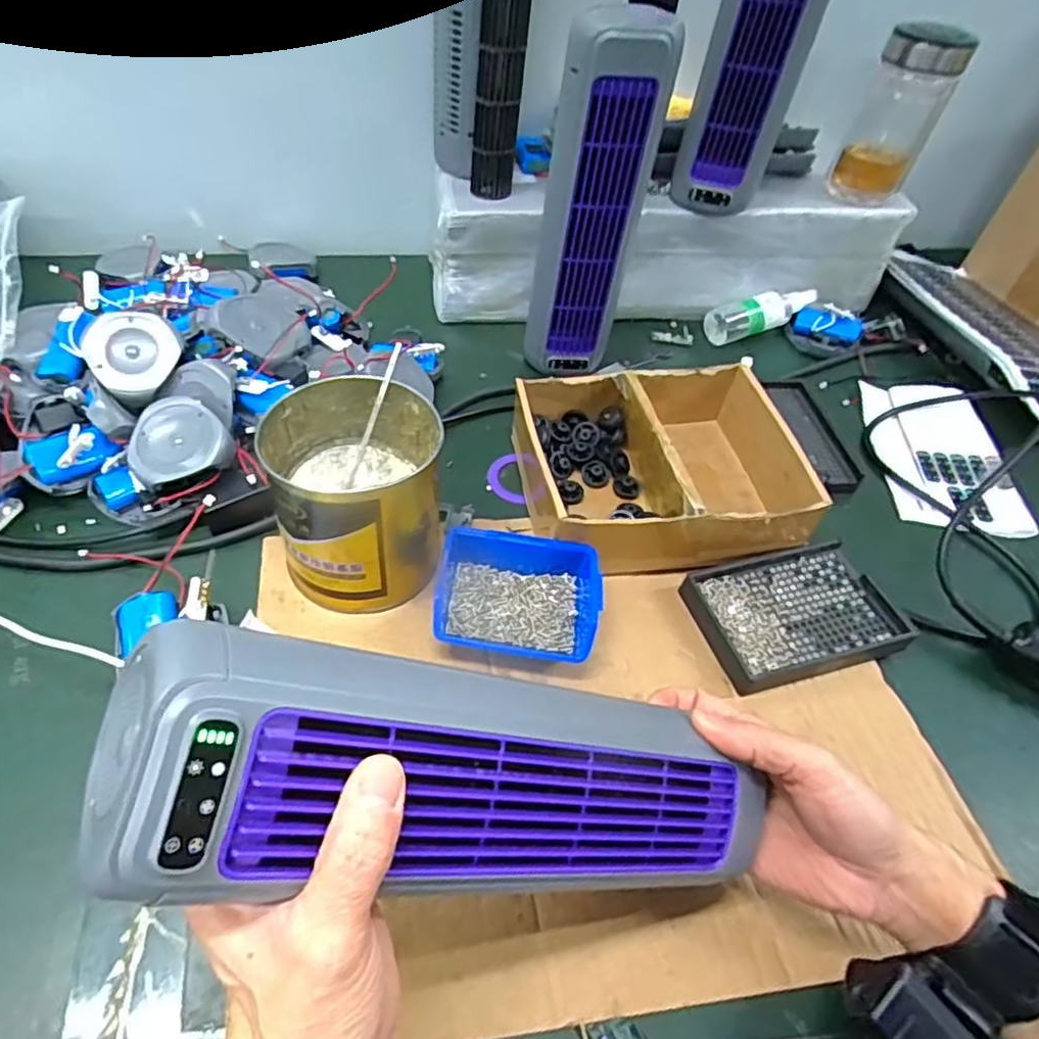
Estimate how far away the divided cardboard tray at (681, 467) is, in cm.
53.8
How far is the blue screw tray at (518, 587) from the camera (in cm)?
46.6
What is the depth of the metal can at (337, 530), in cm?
47.9
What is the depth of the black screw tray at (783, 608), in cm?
48.1
